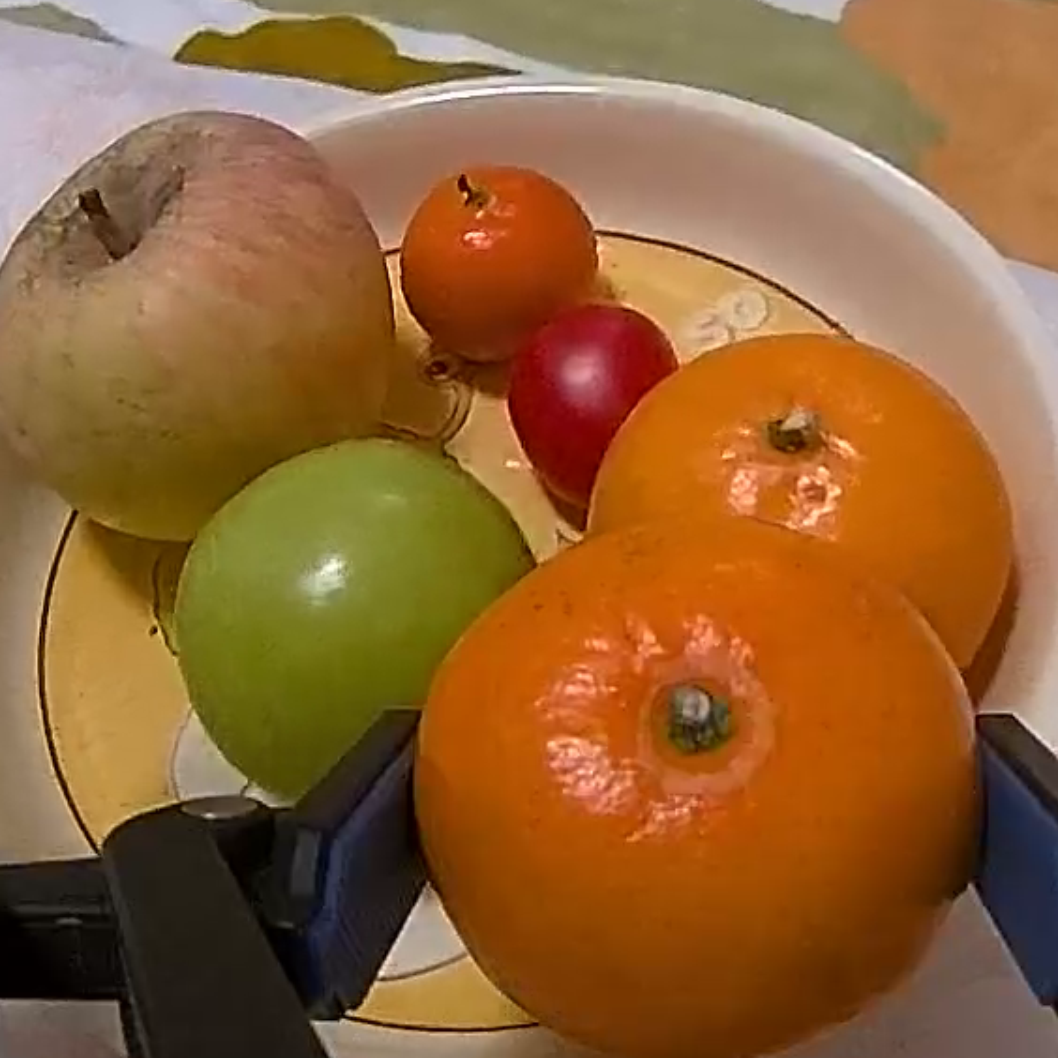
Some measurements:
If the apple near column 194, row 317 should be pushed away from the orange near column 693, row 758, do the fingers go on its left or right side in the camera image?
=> right
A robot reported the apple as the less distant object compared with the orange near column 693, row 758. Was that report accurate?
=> no
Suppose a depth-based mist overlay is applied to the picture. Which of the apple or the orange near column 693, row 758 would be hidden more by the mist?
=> the apple
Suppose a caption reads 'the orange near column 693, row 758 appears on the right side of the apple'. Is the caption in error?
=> no
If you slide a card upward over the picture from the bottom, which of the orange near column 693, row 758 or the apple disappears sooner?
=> the orange
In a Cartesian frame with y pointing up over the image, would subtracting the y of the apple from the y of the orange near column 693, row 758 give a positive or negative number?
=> negative
